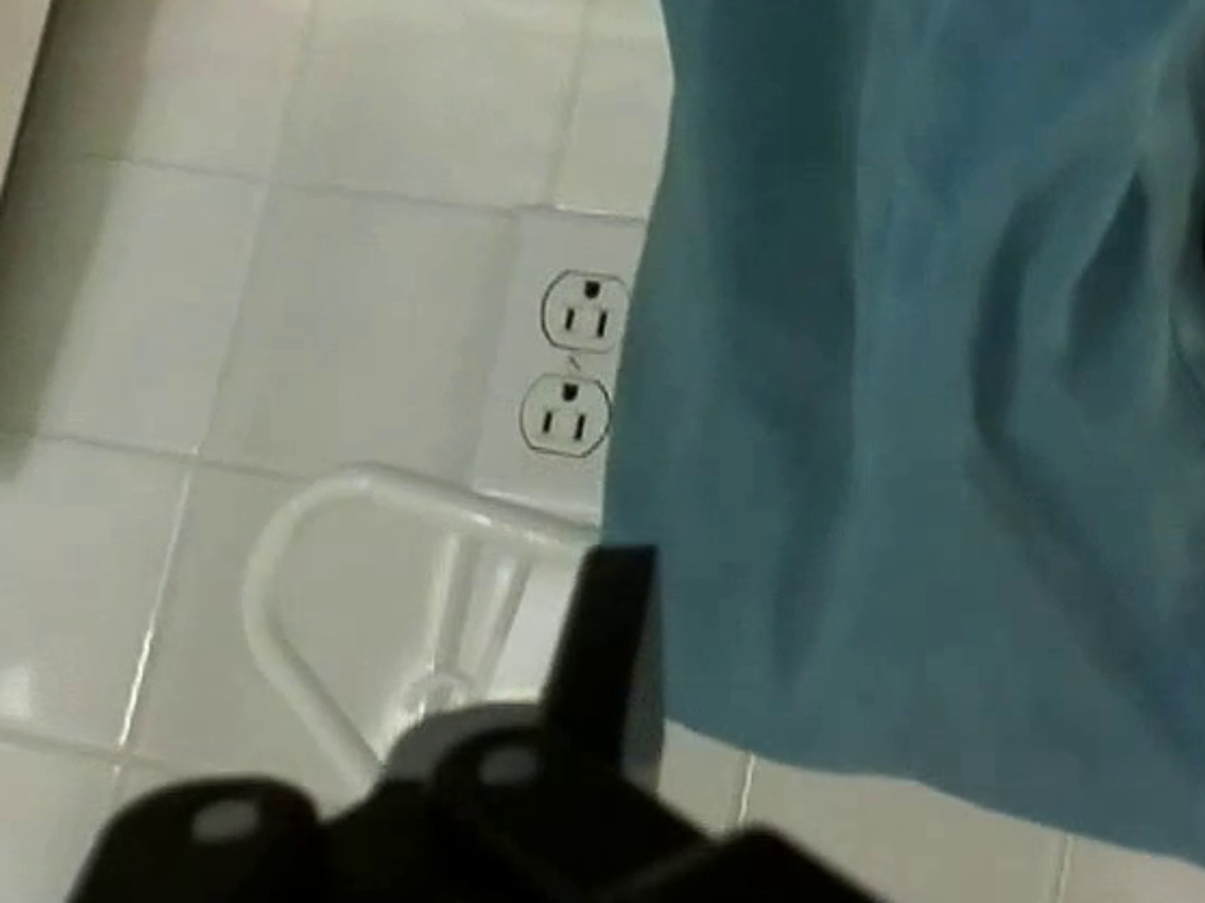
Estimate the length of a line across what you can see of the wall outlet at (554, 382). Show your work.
Physical span ≈ 10.8 cm
Edge pixels: (532, 503), (585, 217)
Span in the image = sqrt((585 - 532)^2 + (503 - 217)^2) = 291 px
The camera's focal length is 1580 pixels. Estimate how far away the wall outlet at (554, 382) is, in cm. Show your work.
Depth = focal length * physical span / span in the image = 1580 * 10.8 / 291 = 58.6 cm
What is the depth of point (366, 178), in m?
0.607
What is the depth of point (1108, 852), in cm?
53.1
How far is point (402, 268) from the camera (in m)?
0.598
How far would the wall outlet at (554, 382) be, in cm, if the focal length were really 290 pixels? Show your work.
Depth = focal length * physical span / span in the image = 290 * 10.8 / 291 = 10.8 cm
